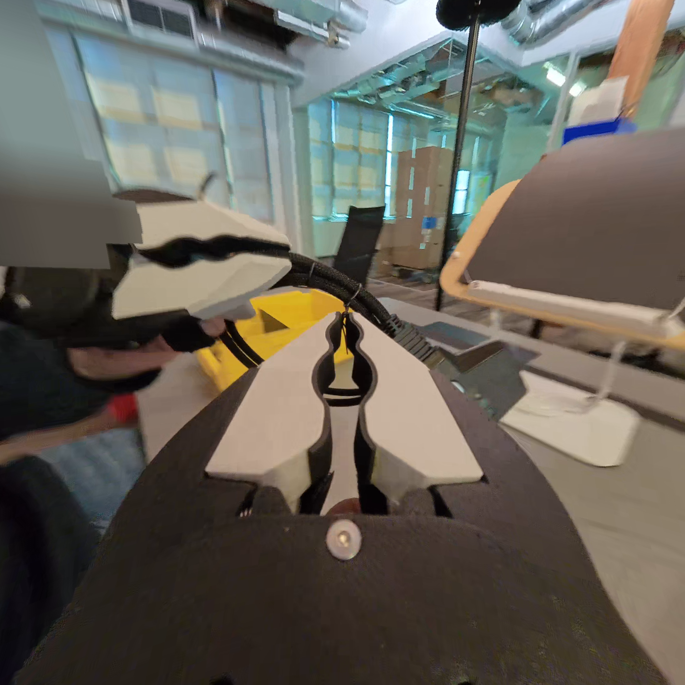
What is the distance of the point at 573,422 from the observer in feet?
1.310

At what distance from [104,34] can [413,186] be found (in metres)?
4.012

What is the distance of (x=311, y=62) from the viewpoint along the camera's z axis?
397.3 centimetres

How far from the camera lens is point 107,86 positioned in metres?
3.501

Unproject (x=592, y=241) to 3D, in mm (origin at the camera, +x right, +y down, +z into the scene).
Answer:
(317, -128, 364)

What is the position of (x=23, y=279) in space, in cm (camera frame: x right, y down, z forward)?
(-17.1, -3.4, 15.4)

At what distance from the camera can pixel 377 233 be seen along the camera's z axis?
1.305 meters

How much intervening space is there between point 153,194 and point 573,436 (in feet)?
1.653

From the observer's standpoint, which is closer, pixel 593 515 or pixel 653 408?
pixel 593 515

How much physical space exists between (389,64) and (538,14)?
1395 mm

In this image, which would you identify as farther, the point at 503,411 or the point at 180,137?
the point at 180,137

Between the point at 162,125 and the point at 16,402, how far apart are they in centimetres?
524.8

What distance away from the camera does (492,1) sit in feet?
4.634

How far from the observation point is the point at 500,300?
0.393 meters

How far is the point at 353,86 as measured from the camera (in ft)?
14.279

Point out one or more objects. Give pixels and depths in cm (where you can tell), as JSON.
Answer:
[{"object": "dark switch", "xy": [485, 374], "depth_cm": 16.4}, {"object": "white stand", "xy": [578, 430], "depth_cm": 38.6}, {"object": "cable", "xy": [333, 282]}, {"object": "yellow bin", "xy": [282, 326]}, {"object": "grey table", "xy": [593, 519], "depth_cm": 27.9}]

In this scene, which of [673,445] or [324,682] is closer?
[324,682]

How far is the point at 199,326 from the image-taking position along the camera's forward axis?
168 millimetres
